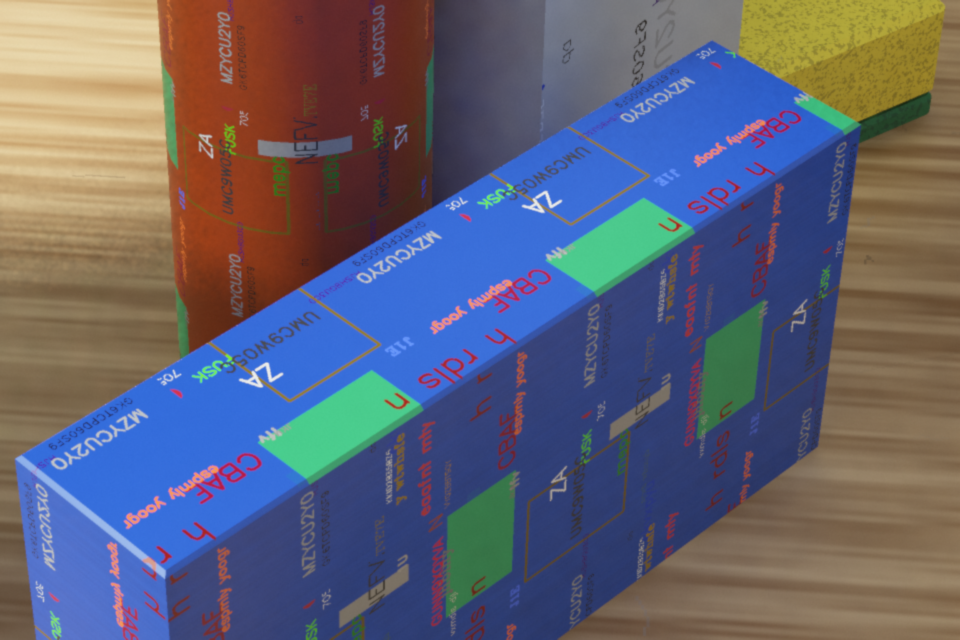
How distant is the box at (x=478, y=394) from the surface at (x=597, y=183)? 5.6 centimetres
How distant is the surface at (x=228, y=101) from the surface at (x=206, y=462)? 9.6 centimetres
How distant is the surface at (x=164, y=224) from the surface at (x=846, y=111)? 15.9 centimetres
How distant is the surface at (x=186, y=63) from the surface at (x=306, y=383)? 8.7 centimetres
